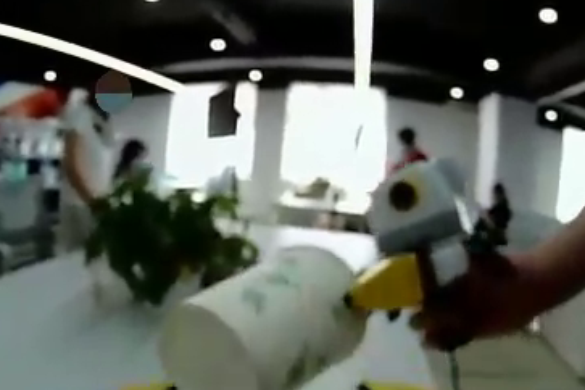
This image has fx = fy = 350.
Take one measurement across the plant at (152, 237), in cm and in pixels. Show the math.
Actual size ≈ 31.4 cm
Edges: (105, 257), (237, 204)
Size in the image = √((237 - 105)² + (257 - 204)²) = 142 px
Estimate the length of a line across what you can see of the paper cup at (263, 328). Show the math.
Actual size ≈ 5.1 cm
Edges: (229, 278), (300, 384)
Size in the image = √((300 - 229)² + (384 - 278)²) = 128 px
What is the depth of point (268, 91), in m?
5.153
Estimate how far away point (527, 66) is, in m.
2.885
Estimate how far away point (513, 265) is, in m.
0.228
